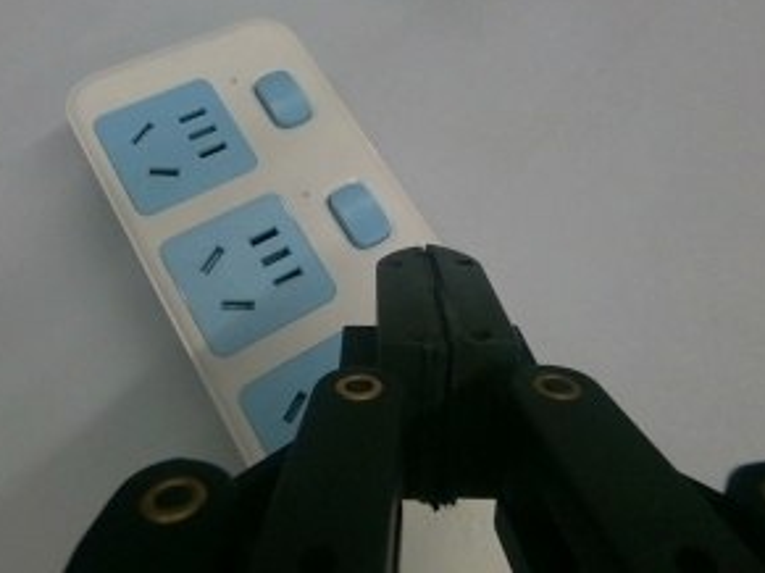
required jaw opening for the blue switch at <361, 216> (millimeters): 12
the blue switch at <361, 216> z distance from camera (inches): 6
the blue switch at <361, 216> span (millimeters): 19
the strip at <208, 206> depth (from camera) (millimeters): 149
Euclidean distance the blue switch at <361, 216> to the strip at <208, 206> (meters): 0.04
